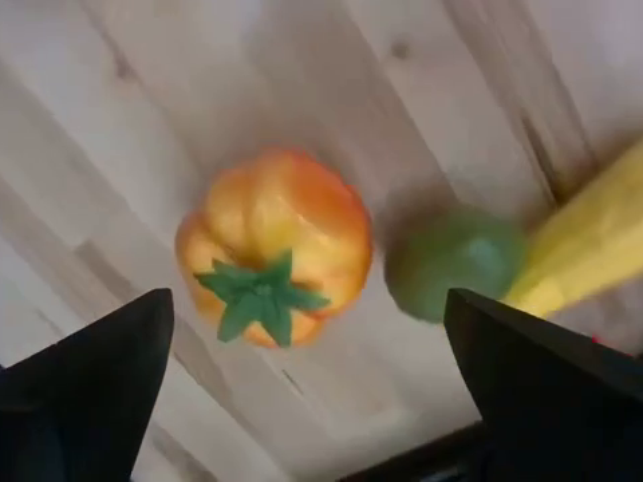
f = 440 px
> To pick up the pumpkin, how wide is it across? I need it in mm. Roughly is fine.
roughly 77 millimeters
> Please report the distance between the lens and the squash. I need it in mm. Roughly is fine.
roughly 169 millimeters
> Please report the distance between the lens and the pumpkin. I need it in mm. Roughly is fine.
roughly 154 millimeters
